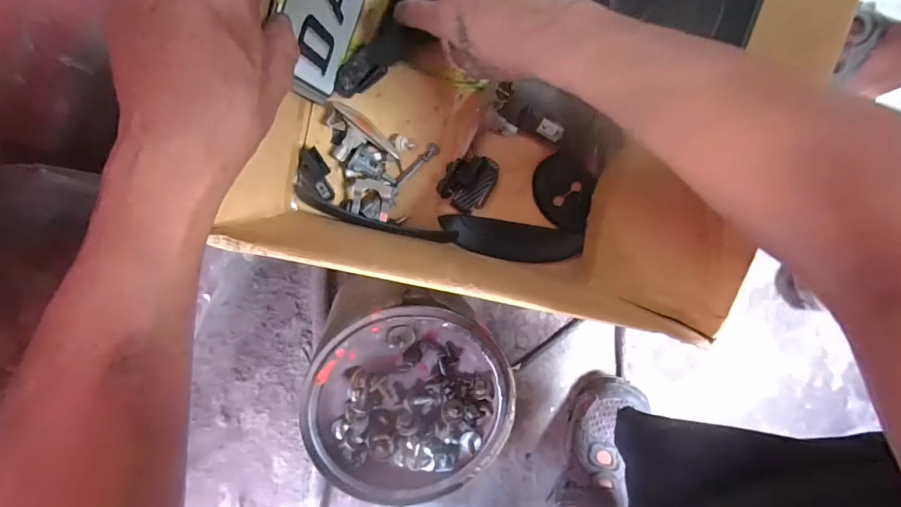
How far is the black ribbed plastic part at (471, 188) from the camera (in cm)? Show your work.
Endpoints: (487, 157), (456, 210)
Real span ~ 6.5 cm
Apparent span = sqrt((487 - 456)**2 + (210 - 157)**2) = 61 px
Focal length ~ 400 px
Depth = focal length * real span / apparent span = 400 * 6.5 / 61 = 42.6 cm
